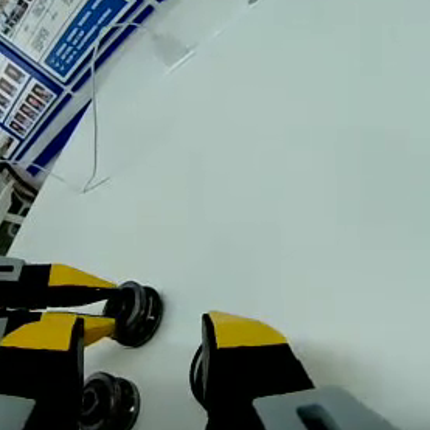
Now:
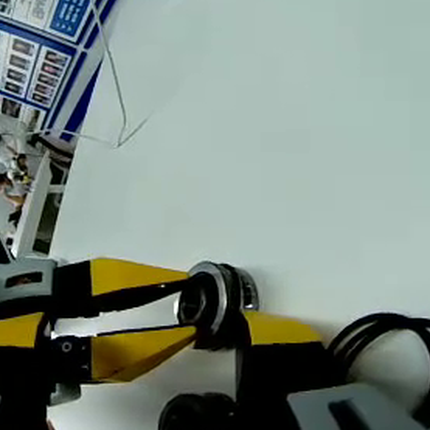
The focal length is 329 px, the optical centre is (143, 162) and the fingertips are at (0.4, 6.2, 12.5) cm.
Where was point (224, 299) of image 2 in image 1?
[137, 308]
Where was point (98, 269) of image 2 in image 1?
[56, 270]
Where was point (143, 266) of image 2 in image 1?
[87, 274]
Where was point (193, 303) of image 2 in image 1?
[115, 307]
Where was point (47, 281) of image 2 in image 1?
[16, 272]
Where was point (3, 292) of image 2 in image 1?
out of view
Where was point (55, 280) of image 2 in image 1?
[22, 272]
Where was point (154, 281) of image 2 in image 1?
[93, 285]
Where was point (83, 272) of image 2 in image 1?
[44, 270]
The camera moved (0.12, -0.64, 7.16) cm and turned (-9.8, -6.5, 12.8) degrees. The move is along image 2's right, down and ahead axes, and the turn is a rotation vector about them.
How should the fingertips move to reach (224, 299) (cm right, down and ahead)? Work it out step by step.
Same point in image 1: (137, 308)
Lens distortion: large, but it has little effect on this depth
With the camera's turn undone = (137, 308) rotated by (9.8, 6.5, -12.8) degrees = (198, 240)
Disparity in y = 240 − 299 = -59 px
Pixels from centre = 240 − 162 = 78 px
Depth = (focal length × move down − pixels from centre × move ahead) ÷ disparity = (329 × (-0.64) − 78 × 7.16) ÷ (-59) = (-210.56 − 558.48) ÷ (-59) = -769.04 ÷ (-59) = 13.0 cm
Right of the camera ≈ 3.5 cm
Down from the camera ≈ 5.9 cm
From the fingertips = (right, down, depth) − fingertips = (3.5, 5.9, 13.0) − (0.4, 6.2, 12.5) = (3.1, -0.3, 0.5) cm
Between the fingers? maybe
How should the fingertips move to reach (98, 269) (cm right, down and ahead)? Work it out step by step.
Same point in image 1: (56, 270)
Lens distortion: too large to triangulate
Depth ≈ 15.7 cm
Right of the camera ≈ -2.2 cm
Down from the camera ≈ 5.3 cm
From the fingertips = (right, down, depth) − fingertips = (-2.2, 5.3, 15.7) − (0.4, 6.2, 12.5) = (-2.6, -0.9, 3.2) cm
Between the fingers? no
